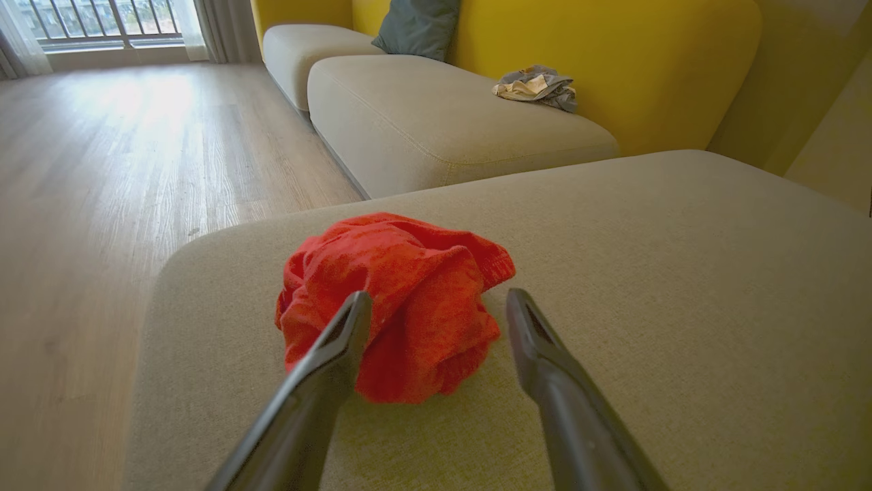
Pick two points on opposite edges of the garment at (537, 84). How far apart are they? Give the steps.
Real size ≈ 18.3 cm
Opposite edges: (502, 77), (575, 93)
Size in pixels = √((575 - 502)² + (93 - 77)²) = 75 px
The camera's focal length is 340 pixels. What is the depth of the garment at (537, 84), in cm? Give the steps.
Depth = focal length · real size / size in pixels = 340 · 18.3 / 75 = 83.0 cm
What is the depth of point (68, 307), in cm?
71.3
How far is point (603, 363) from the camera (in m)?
0.254
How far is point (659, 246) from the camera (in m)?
0.385
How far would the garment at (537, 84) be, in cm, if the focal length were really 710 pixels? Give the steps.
Depth = focal length · real size / size in pixels = 710 · 18.3 / 75 = 173.2 cm
